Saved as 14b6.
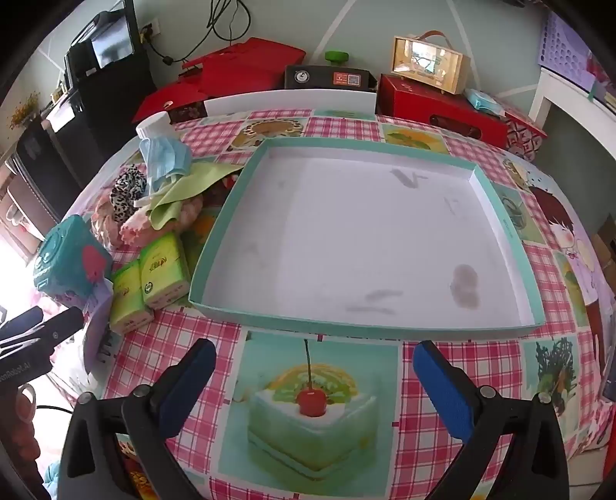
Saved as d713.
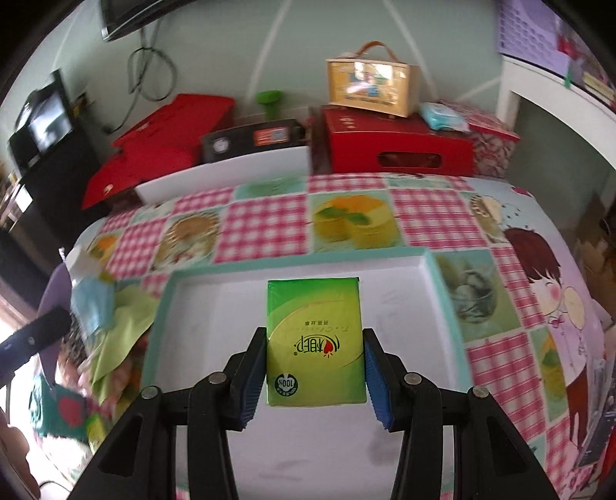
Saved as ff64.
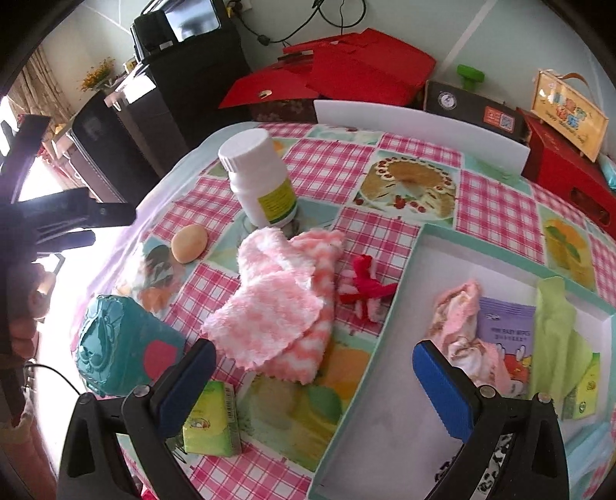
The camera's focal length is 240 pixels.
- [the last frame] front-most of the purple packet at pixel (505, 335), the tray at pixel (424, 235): The purple packet.
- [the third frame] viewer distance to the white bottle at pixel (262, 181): 19.7 centimeters.
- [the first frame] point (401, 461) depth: 11.1 centimeters.
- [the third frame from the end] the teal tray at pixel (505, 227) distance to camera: 19.3 centimeters.
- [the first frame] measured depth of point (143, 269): 18.1 centimeters.
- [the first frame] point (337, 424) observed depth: 13.2 centimeters.
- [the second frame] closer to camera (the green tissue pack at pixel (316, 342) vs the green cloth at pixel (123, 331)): The green tissue pack.
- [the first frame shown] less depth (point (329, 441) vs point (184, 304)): Point (329, 441).
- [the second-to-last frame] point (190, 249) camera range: 30.7 centimeters.
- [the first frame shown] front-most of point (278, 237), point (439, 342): Point (439, 342).
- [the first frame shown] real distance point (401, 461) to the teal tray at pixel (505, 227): 24.6 centimeters.
